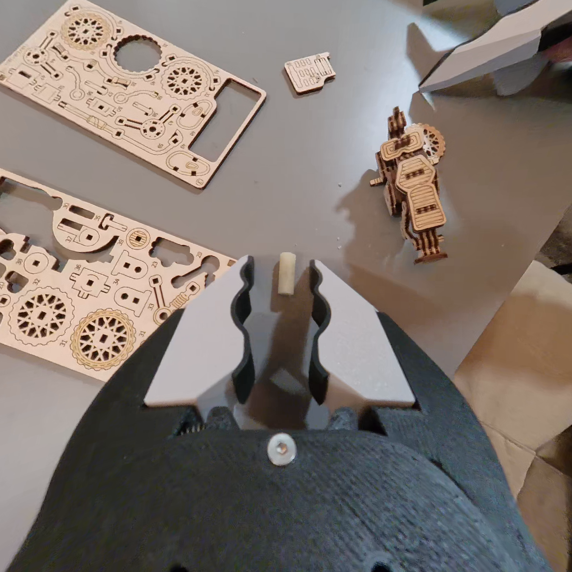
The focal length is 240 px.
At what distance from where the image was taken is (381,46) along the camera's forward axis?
195 millimetres

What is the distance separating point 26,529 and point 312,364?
0.558ft

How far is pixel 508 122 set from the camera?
0.617 feet

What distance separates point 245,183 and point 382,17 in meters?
0.19

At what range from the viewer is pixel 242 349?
0.08m

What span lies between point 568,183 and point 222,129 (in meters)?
0.26

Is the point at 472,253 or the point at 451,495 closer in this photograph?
the point at 451,495

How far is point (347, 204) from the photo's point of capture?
16.6cm

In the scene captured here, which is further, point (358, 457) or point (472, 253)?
point (472, 253)

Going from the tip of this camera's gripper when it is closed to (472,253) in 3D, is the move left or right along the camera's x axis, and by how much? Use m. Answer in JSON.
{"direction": "right", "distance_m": 0.128}

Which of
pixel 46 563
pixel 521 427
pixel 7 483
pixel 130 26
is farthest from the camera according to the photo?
pixel 521 427

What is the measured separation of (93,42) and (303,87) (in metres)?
0.16

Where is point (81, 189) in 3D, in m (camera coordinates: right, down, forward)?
(-0.132, -0.062, 0.154)

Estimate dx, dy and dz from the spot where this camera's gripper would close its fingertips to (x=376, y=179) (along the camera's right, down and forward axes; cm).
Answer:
(6.3, -5.9, 1.3)

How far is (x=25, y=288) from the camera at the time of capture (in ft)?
0.45

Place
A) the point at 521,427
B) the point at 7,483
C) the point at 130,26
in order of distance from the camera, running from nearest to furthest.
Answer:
the point at 7,483 → the point at 130,26 → the point at 521,427

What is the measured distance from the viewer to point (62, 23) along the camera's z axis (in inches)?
6.88

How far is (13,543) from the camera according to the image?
117mm

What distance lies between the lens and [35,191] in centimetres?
15.2

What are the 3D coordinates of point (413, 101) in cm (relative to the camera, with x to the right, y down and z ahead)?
(9.9, -14.3, 18.6)

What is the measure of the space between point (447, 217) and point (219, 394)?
185 mm

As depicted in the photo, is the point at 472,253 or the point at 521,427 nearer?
the point at 472,253

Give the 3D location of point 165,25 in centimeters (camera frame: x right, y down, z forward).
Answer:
(-9.3, -19.9, 18.4)

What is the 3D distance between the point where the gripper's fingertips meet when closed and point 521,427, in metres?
0.25

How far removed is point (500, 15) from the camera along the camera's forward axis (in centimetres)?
21.0

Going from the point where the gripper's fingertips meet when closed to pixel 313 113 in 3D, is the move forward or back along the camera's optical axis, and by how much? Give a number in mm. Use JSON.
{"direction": "forward", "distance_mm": 26}
